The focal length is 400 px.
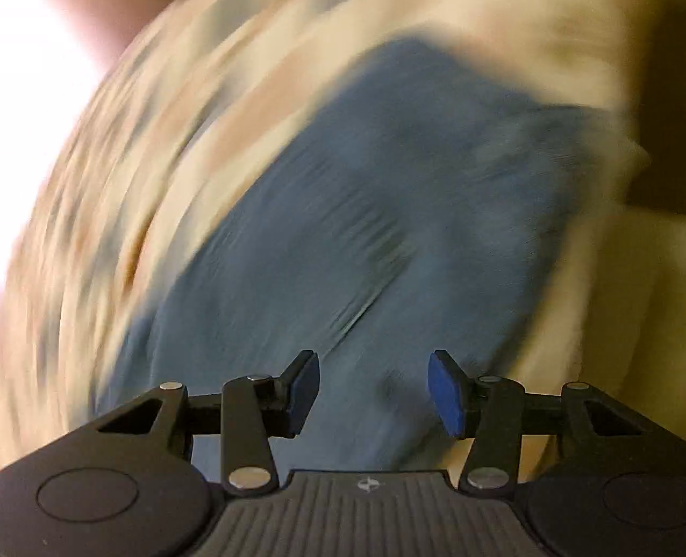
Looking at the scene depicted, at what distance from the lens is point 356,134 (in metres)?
0.236

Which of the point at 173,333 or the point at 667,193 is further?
the point at 667,193

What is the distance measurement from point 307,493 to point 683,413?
76.0 centimetres

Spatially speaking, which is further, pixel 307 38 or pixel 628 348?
pixel 628 348

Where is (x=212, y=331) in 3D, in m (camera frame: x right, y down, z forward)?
(-0.093, 0.037, 0.274)

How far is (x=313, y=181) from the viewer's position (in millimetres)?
242

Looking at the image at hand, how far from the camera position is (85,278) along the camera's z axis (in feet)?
1.732

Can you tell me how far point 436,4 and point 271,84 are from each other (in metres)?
0.208

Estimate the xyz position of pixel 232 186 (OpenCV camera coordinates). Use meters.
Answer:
(-0.103, -0.085, 0.360)

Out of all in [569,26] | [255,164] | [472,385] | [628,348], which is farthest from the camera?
[628,348]

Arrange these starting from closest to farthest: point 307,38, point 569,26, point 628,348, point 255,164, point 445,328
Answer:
point 445,328
point 569,26
point 255,164
point 307,38
point 628,348

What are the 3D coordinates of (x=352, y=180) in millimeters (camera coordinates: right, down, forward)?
(5, -57, 231)

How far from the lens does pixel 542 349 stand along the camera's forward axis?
184 mm

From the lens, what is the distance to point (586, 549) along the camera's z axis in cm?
3.7

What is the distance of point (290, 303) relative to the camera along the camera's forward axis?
9.37 inches

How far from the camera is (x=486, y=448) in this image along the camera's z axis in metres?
0.065

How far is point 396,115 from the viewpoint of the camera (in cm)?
22.8

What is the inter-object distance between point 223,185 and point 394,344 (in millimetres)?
249

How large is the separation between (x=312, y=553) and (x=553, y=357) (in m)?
0.184

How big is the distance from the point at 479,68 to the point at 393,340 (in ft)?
0.570

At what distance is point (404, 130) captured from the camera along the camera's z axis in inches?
8.81

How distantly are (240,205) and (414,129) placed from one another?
0.423 ft

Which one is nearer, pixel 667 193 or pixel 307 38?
pixel 307 38
